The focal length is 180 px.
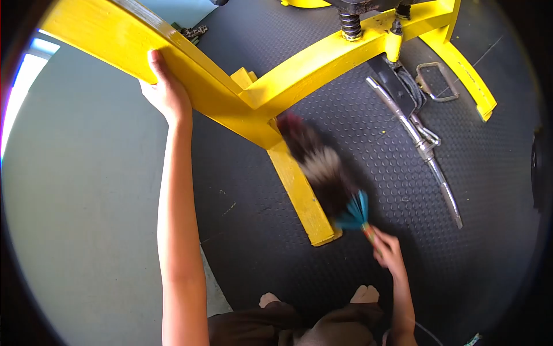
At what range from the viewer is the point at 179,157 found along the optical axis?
0.635ft

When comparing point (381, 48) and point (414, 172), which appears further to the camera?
point (414, 172)

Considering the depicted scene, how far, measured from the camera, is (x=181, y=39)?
164mm

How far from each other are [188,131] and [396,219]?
19.49 inches

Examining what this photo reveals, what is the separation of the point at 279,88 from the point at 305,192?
0.243 meters

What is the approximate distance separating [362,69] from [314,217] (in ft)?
1.553

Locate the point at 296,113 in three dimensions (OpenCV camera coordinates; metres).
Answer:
(0.064, -0.168, 0.527)

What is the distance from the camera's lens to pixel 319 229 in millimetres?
392

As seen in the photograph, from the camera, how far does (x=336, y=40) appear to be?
0.853ft

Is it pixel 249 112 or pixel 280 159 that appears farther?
pixel 280 159

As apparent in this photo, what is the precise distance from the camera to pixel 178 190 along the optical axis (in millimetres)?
186

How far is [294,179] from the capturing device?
434mm

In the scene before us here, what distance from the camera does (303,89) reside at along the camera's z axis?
0.307 metres

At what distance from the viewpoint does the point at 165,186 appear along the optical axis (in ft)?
0.602

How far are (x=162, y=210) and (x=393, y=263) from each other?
1.405 feet

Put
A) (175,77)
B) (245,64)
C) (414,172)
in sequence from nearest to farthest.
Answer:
(175,77), (414,172), (245,64)

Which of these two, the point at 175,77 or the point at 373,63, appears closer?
the point at 175,77

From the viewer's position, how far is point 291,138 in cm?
44.4

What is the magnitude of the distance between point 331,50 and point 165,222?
0.377m

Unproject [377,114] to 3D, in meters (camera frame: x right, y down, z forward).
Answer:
(0.287, -0.151, 0.426)

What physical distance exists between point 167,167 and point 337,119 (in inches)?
17.43

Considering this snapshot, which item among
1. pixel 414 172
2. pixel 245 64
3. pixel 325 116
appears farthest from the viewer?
pixel 245 64

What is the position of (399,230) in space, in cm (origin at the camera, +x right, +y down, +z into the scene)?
(32.4, 16.2, 36.1)
